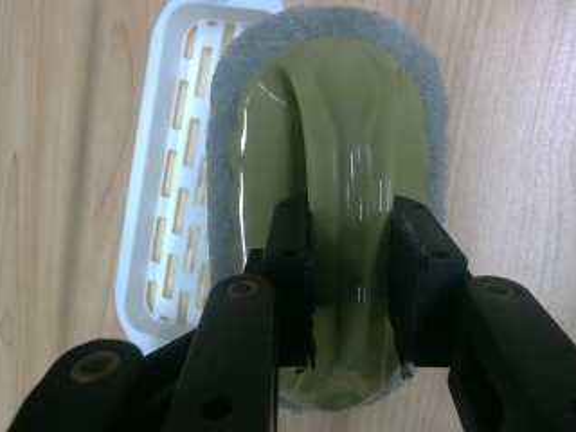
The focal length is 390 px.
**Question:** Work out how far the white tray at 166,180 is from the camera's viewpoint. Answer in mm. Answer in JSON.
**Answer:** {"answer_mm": 187}

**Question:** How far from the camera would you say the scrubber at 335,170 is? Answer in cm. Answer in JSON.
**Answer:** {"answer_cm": 9.3}

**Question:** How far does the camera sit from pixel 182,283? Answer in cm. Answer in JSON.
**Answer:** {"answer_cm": 18.9}

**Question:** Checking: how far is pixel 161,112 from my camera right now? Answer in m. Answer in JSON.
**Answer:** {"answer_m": 0.176}

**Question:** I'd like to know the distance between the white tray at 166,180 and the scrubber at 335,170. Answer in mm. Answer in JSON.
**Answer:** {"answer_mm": 116}

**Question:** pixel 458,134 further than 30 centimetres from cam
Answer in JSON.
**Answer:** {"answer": false}

